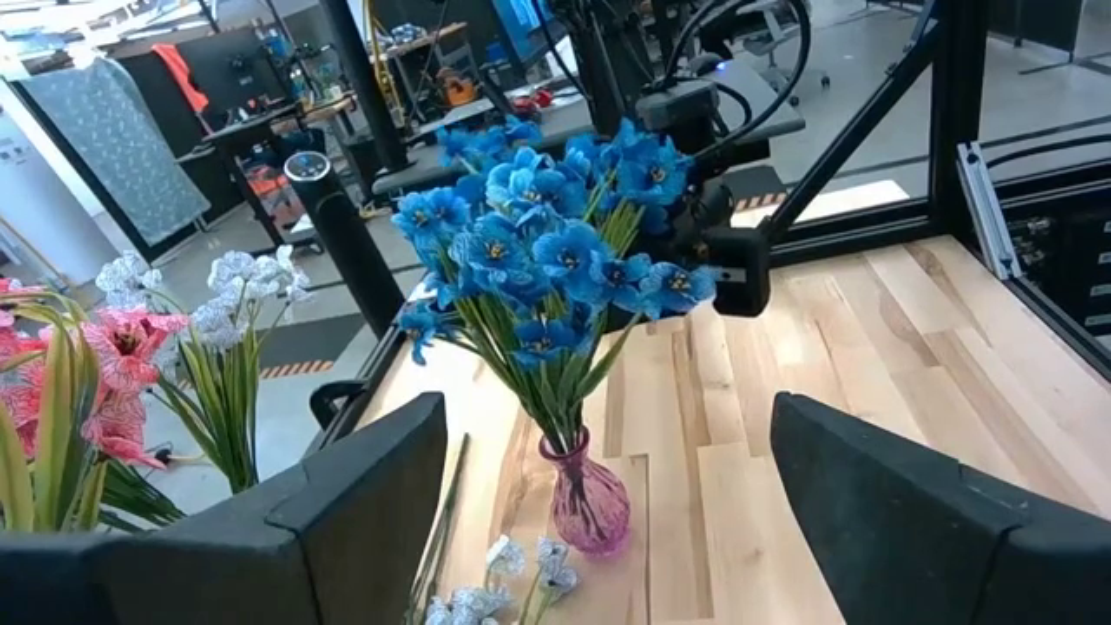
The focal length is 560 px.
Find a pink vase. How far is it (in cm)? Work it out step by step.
Pixel: (589, 500)
Edge pixels: (553, 502), (623, 484)
Span in pixels = √((623 − 553)² + (502 − 484)²) = 72 px
True span ≈ 5.6 cm
Distance from the camera = focal length × true span ÷ span in pixels = 560 × 5.6 ÷ 72 = 43.6 cm
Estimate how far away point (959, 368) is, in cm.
48.8
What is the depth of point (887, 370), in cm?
51.1
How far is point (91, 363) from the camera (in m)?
0.19
